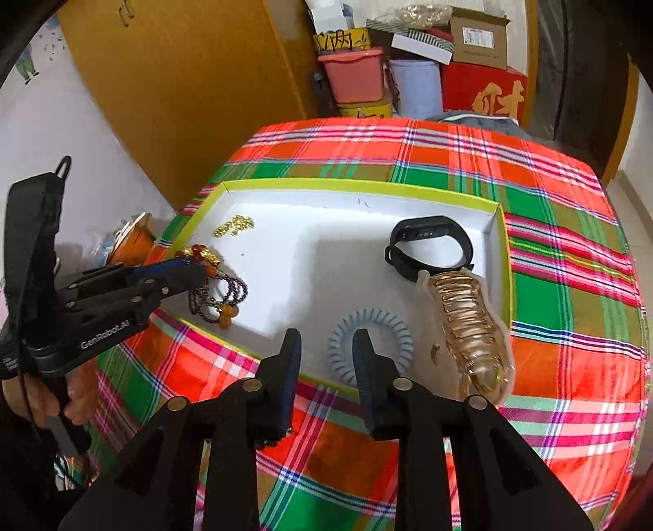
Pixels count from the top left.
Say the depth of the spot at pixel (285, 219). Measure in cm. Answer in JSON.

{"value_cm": 23.6}

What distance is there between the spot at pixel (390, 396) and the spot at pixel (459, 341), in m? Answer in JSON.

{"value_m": 0.043}

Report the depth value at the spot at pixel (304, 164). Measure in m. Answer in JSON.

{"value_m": 0.289}

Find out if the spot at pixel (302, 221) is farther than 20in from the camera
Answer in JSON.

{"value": false}

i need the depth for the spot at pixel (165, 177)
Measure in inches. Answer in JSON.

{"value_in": 35.2}

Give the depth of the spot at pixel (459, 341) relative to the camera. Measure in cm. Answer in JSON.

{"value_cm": 9.6}

